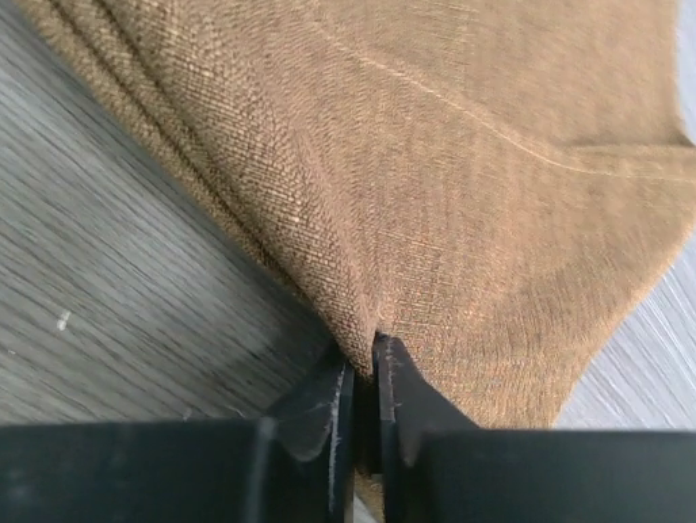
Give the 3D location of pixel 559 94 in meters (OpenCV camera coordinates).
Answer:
(0.090, -0.071, 0.222)

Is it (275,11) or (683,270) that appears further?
(683,270)

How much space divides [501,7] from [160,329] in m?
0.17

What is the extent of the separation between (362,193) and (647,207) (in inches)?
6.07

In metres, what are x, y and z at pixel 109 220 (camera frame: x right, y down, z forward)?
(-0.054, -0.009, 0.122)

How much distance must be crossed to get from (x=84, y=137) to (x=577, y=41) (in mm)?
208

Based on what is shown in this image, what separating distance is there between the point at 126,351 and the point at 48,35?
69 millimetres

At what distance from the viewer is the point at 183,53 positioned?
4.57 inches

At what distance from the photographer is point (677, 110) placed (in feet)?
0.93

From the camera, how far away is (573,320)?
196 millimetres

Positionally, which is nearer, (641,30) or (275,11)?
(275,11)

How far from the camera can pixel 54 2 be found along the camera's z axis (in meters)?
0.12

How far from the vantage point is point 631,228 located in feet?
0.74

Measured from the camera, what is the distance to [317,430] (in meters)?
0.08

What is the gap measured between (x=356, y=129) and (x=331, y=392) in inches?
3.42

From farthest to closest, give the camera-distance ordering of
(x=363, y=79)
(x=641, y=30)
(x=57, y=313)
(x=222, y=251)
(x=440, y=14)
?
(x=641, y=30) > (x=440, y=14) > (x=363, y=79) > (x=222, y=251) > (x=57, y=313)

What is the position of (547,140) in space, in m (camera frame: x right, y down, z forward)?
(0.081, -0.049, 0.213)

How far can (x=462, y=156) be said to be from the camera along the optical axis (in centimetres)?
18.1

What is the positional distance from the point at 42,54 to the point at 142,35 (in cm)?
2.2

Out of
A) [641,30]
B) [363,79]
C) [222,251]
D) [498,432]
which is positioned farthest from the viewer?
[641,30]

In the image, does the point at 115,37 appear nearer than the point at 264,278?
Yes

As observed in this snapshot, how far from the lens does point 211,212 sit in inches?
5.15

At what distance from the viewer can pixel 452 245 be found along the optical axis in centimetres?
17.3
